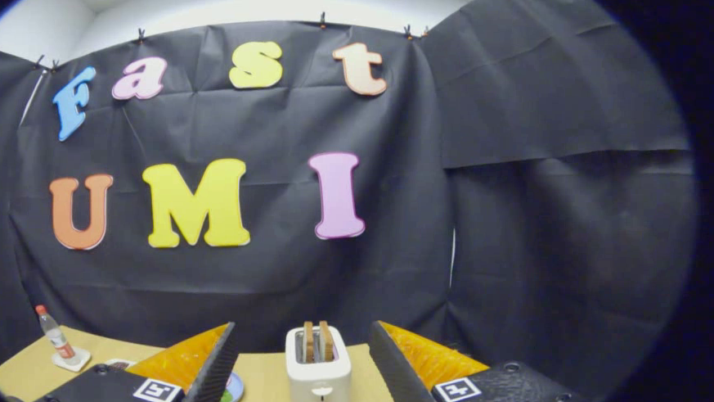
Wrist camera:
Q: Quick one: depth of the white toaster at (318, 376), in millimetres?
A: 358 mm
Q: Estimate the true distance between the point at (268, 30) and the white toaster at (318, 376). Answer in millimetres.
A: 1291 mm
Q: Which is at a greater distance from the camera, the point at (414, 146) or the point at (236, 233)?
A: the point at (414, 146)
